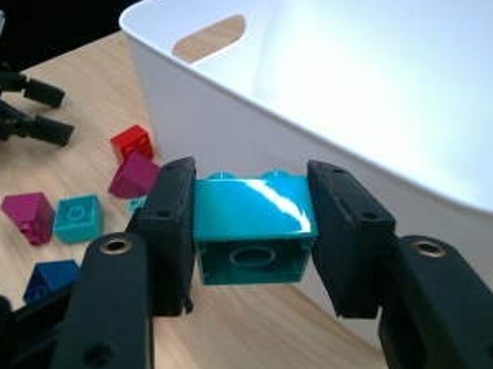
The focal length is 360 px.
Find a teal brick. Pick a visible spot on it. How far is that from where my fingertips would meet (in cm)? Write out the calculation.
Where the fingertips would meet: at (250, 198), depth: about 11.2 cm
Teal brick: at (253, 228), depth: about 9.4 cm
Ahead = object depth - fingertip depth = 9.4 - 11.2 = -1.8 cm
Right of the fingertips: about -0.1 cm
Down from the fingertips: about 0.7 cm
Distance = sqrt(ahead^2 + right^2 + down^2) = sqrt((-1.8)^2 + (-0.1)^2 + 0.7^2) = 1.9 cm
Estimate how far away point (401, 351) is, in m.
0.066
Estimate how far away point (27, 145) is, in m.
0.387
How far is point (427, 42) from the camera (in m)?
0.257
